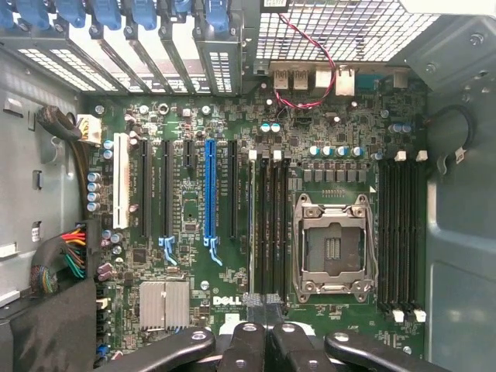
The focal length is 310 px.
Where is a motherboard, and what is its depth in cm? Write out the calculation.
Pixel: (231, 203)
Edge pixels: (93, 216), (424, 218)
Span in pixels = sqrt((424 - 93)^2 + (218 - 216)^2) = 331 px
True span: about 31.7 cm
Distance from the camera = focal length * true span / span in pixels = 310 * 31.7 / 331 = 29.7 cm
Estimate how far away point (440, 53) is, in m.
0.21
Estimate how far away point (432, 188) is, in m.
0.29
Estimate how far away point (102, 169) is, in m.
0.28
